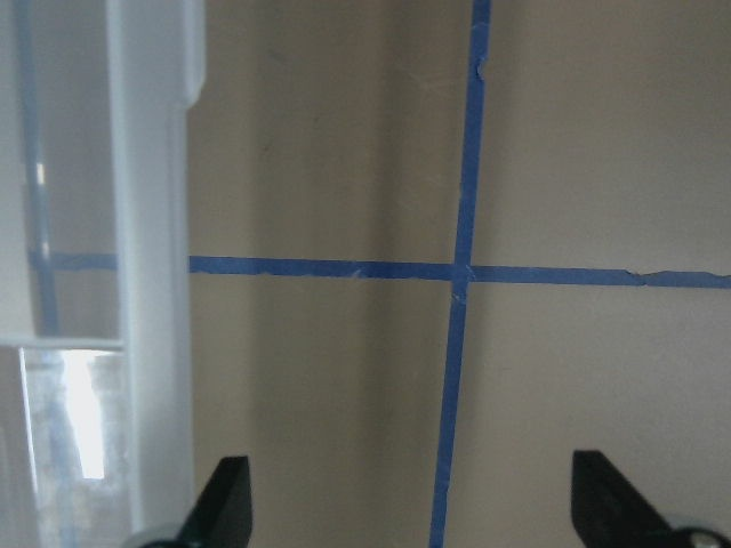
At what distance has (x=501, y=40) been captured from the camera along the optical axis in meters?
0.28

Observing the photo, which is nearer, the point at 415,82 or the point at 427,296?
the point at 415,82

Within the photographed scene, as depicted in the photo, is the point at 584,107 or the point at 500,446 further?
the point at 500,446

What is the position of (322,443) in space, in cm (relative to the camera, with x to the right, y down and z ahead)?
(-2.8, 10.5, 32.9)

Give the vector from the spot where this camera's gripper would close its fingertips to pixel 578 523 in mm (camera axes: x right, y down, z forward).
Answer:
(44, 8, -20)

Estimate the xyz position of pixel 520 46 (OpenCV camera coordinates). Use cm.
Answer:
(8.1, -12.2, 28.4)

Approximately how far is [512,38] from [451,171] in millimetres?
76

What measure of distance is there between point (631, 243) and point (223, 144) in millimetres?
241

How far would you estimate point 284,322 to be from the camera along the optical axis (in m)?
0.31

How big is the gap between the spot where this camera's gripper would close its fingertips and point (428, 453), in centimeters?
18.7

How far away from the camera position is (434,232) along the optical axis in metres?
0.30

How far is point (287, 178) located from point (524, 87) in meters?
0.14

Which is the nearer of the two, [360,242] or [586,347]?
[360,242]

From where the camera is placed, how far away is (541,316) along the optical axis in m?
0.32

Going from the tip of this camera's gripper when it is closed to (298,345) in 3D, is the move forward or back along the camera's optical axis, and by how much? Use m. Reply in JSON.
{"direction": "forward", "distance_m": 0.153}

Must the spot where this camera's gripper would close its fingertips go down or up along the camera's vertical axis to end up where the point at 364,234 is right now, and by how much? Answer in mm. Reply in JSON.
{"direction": "up", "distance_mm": 80}

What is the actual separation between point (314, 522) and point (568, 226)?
0.24 m

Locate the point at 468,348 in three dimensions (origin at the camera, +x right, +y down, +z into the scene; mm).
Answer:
(61, 45, 322)

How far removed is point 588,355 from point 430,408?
104mm

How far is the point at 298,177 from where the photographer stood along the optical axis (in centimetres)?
29.1

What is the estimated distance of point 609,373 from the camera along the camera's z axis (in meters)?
0.33

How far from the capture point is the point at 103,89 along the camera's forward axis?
0.27 meters

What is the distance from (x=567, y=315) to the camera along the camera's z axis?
322 millimetres

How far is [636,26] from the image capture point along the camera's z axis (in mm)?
286

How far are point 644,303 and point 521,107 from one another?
14.2 cm
